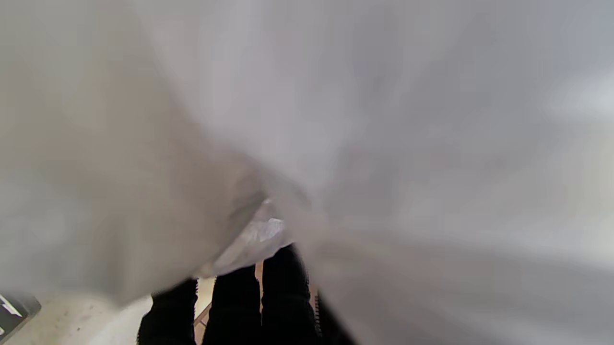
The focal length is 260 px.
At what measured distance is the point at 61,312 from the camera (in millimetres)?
401

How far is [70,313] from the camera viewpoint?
1.327 feet

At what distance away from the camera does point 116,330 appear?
0.418 metres

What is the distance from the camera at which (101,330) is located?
0.413m
